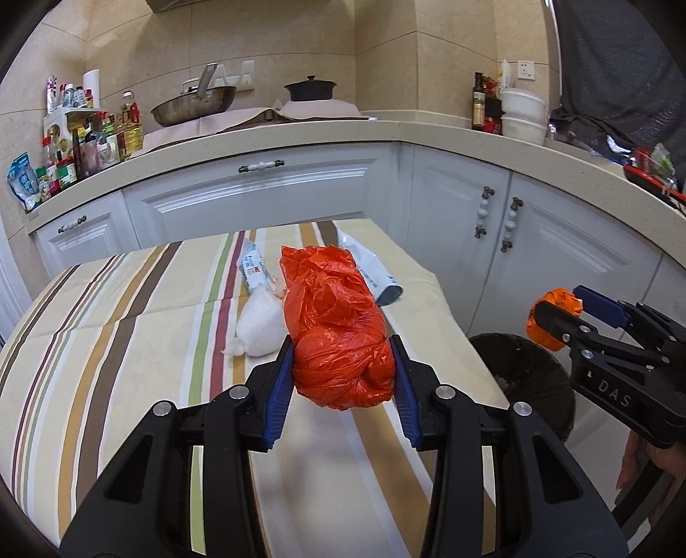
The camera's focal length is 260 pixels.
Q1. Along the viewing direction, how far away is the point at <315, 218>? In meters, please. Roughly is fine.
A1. Its depth is about 0.74 meters.

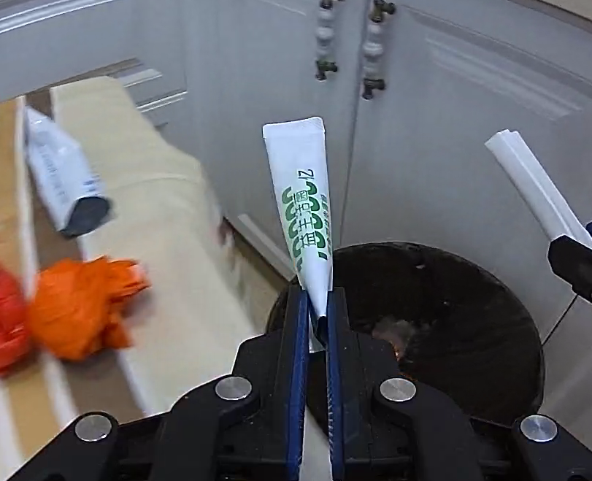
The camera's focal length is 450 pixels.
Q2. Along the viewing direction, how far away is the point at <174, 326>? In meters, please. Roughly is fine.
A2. Its depth is about 0.20 meters.

